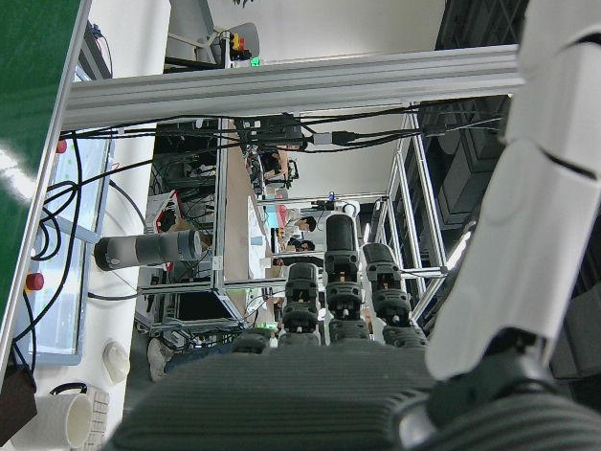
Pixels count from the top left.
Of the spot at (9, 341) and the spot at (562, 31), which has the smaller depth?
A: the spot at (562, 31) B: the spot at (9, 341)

A: the spot at (562, 31)

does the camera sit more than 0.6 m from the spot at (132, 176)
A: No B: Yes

B: Yes

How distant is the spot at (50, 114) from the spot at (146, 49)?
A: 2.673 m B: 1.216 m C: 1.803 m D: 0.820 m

B: 1.216 m

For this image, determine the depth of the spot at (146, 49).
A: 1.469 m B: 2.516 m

A: 1.469 m

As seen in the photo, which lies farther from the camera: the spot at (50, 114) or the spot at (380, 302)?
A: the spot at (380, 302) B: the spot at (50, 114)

B: the spot at (50, 114)

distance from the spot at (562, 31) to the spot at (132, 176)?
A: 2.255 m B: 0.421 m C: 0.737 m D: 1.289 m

D: 1.289 m

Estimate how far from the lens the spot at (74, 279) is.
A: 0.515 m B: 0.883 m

B: 0.883 m

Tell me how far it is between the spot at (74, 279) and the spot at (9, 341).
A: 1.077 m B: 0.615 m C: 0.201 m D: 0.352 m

B: 0.615 m

